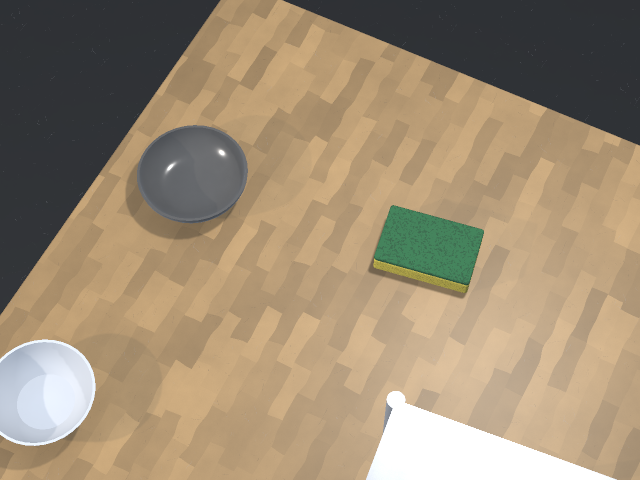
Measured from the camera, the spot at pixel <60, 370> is 1.3 meters away.
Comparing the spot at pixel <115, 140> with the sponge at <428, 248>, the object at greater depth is the spot at pixel <115, 140>.
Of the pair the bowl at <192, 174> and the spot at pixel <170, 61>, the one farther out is the spot at pixel <170, 61>.
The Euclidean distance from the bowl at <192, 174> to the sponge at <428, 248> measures 0.3 meters.
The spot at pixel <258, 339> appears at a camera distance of 1.3 meters.
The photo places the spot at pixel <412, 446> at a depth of 0.9 meters.
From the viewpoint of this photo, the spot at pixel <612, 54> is 2.6 meters away.
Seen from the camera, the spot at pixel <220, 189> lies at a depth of 1.4 meters.
